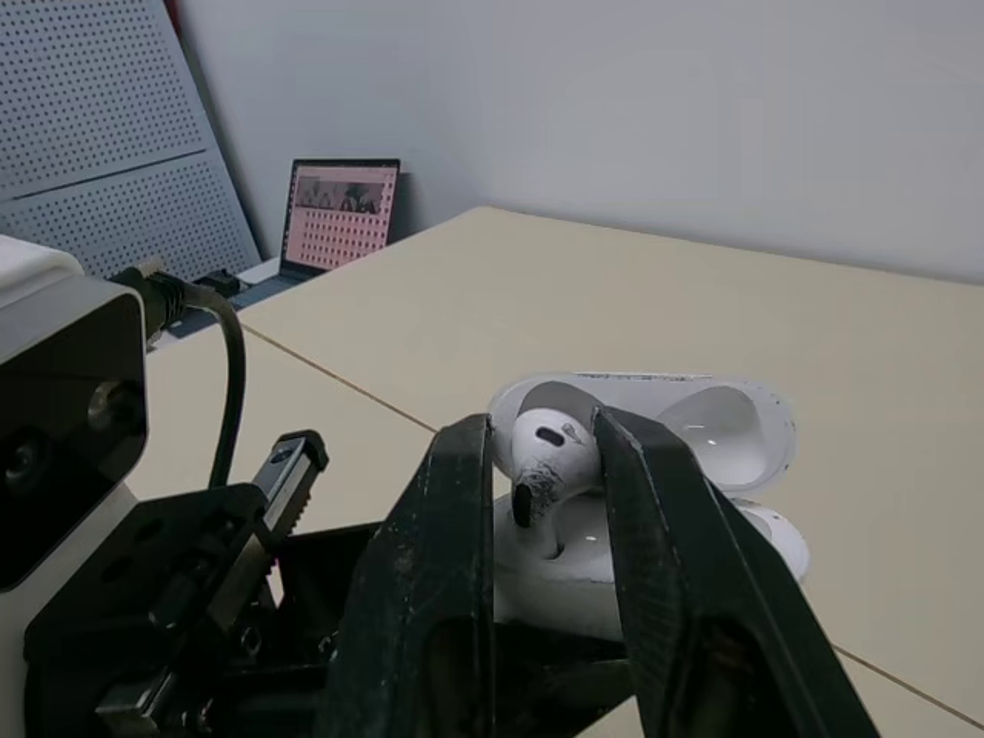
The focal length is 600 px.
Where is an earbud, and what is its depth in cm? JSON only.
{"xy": [555, 452], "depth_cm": 9.0}
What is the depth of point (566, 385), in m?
0.103
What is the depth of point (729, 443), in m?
0.096
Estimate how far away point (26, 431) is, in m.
0.093
